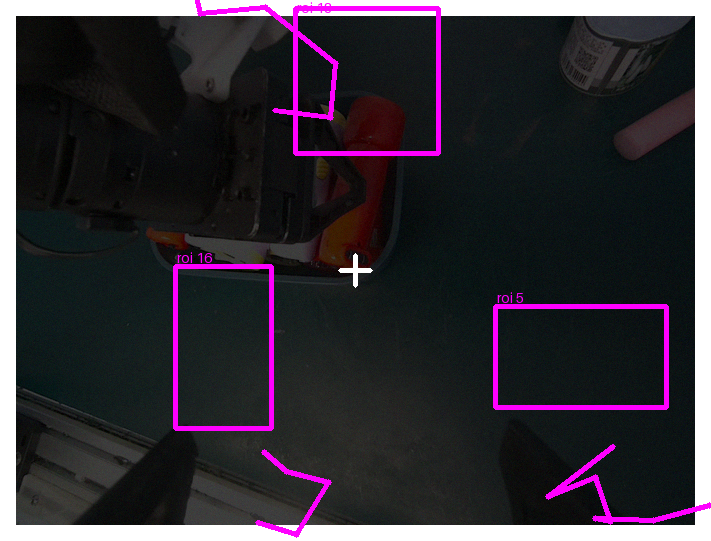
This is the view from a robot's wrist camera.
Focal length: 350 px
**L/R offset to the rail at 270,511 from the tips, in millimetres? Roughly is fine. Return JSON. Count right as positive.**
{"right_mm": -59}

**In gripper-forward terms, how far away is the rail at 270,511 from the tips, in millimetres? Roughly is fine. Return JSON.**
{"answer_mm": 118}

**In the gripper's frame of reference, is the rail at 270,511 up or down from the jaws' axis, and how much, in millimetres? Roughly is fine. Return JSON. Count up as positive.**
{"up_mm": -242}

